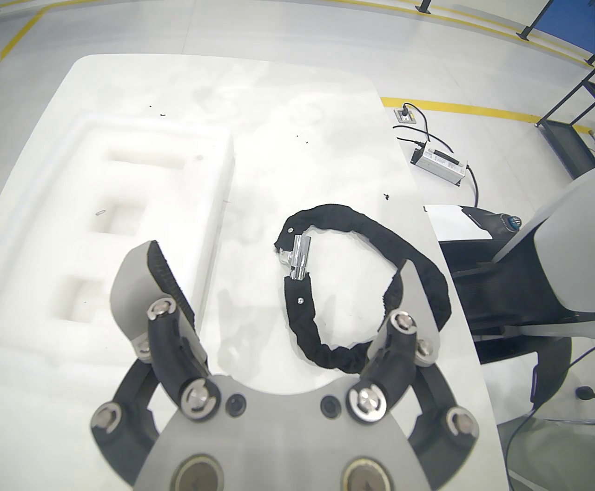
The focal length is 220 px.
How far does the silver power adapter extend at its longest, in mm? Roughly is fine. 284 mm
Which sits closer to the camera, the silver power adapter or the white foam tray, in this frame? the white foam tray
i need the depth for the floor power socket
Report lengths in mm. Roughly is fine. 1359 mm
